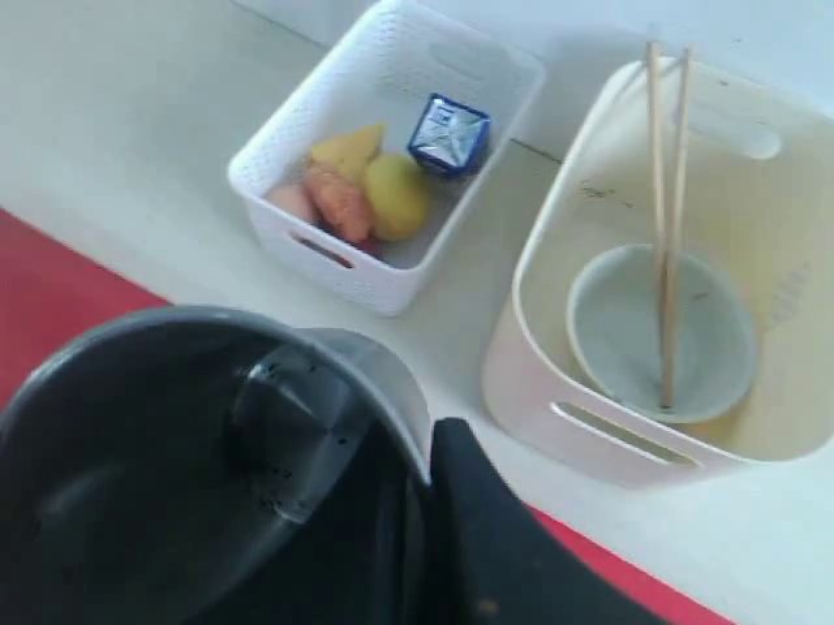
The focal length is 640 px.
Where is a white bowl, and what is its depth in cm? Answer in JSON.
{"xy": [613, 339], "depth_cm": 47.1}
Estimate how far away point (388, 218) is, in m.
0.465
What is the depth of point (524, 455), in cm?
43.5
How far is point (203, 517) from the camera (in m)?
0.150
